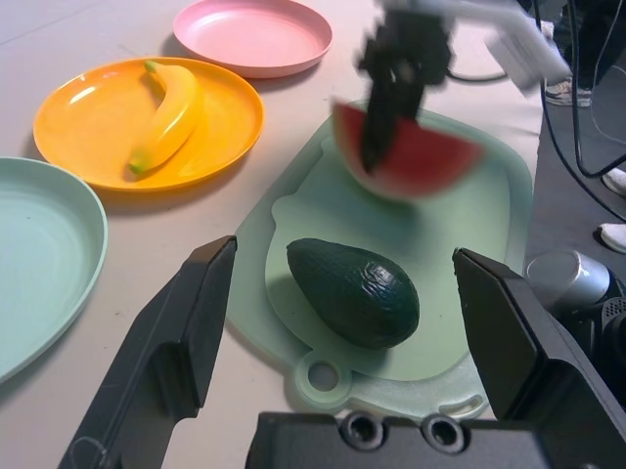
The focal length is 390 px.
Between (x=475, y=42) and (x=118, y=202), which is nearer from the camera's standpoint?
(x=118, y=202)

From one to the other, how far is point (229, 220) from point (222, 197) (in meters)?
0.027

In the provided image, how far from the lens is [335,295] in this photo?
0.743 feet

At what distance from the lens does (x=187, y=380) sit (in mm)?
84

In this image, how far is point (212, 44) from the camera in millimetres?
480

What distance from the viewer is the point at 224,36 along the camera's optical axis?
1.615 ft

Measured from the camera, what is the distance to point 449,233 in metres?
0.321

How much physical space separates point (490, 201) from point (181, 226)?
27.0 centimetres

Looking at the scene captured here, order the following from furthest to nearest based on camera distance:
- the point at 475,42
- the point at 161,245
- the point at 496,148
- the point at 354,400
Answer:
1. the point at 475,42
2. the point at 496,148
3. the point at 161,245
4. the point at 354,400

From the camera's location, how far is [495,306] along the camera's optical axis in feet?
0.322

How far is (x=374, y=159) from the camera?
1.009ft

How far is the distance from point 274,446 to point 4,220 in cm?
34.0

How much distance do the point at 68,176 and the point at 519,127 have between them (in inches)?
17.52

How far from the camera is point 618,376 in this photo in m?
0.351

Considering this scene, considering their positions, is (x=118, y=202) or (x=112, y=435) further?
(x=118, y=202)

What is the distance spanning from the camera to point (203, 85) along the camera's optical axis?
41.9 centimetres

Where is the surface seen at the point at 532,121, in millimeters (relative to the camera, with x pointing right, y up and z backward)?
(249, 131, -435)

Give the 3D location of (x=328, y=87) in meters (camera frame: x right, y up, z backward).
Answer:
(0.018, 0.175, -0.453)

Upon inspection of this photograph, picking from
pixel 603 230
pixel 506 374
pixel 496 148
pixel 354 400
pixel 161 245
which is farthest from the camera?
pixel 603 230

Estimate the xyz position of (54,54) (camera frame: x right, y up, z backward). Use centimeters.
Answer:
(-29.9, 21.1, -44.3)

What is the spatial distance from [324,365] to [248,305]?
0.222 feet

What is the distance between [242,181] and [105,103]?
17.7 cm

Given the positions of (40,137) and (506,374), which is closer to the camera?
(506,374)
